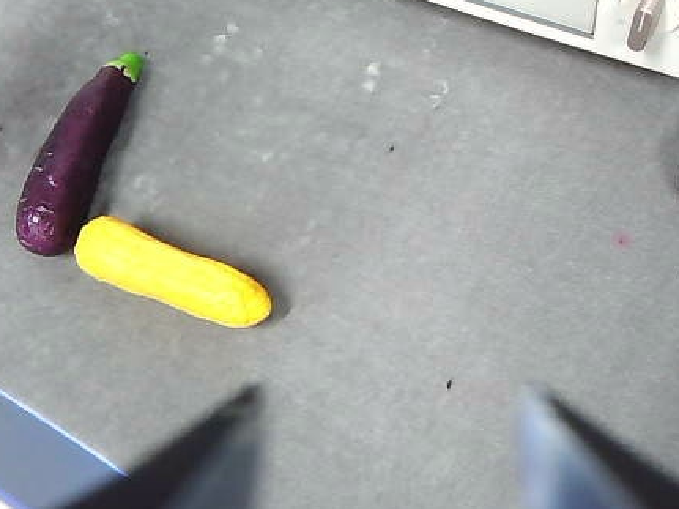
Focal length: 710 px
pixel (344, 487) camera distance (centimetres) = 39.1
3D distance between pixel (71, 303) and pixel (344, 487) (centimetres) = 22.0
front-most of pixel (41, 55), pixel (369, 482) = pixel (369, 482)
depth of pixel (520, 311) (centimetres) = 40.9
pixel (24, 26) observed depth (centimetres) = 60.2
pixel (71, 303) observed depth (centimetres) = 47.9
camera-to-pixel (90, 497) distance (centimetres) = 9.0
